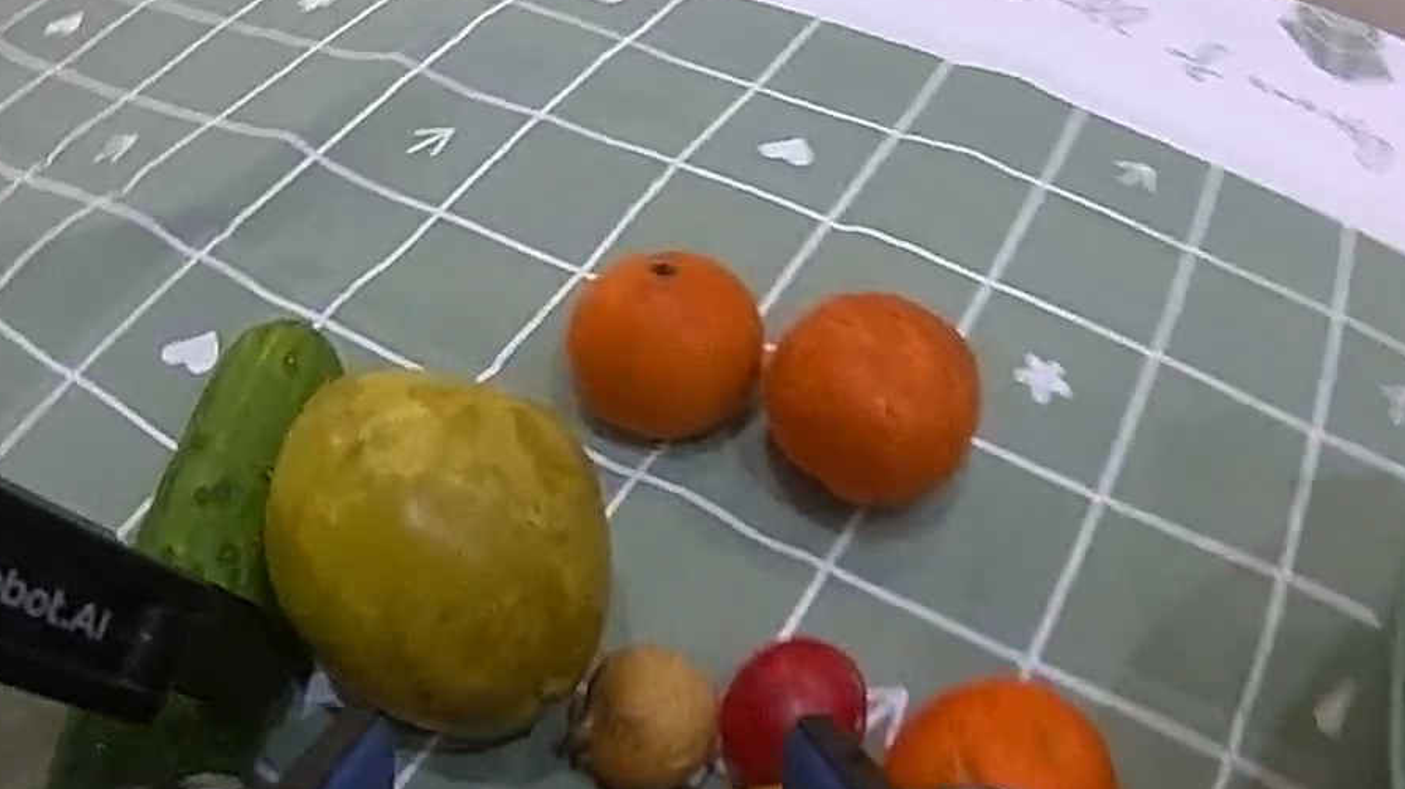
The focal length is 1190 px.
Hey, how wide's the yellow fruit seen at column 435, row 515? No need to be exact.
=> approximately 59 mm
What's the camera's distance to the cucumber? No need to be exact.
=> approximately 217 mm
How much distance separates the camera from the yellow fruit seen at column 435, row 515? No need to be exact.
=> approximately 187 mm
